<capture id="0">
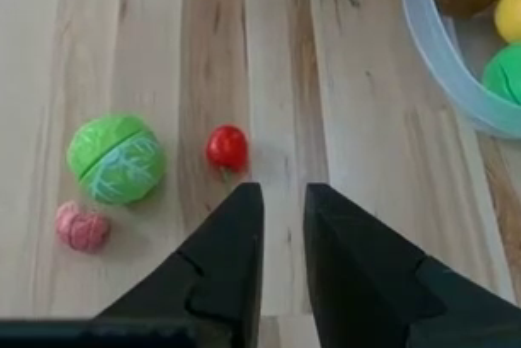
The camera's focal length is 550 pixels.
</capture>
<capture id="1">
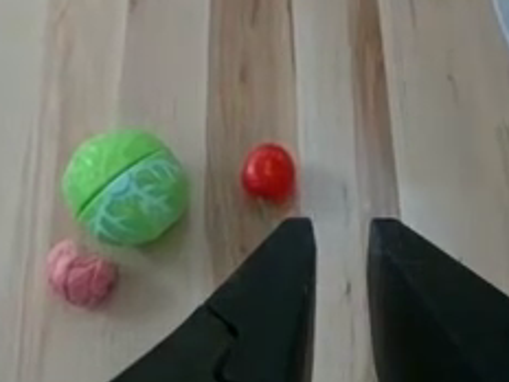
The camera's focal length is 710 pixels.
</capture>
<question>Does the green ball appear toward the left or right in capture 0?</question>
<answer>left</answer>
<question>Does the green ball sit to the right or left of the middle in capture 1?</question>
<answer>left</answer>
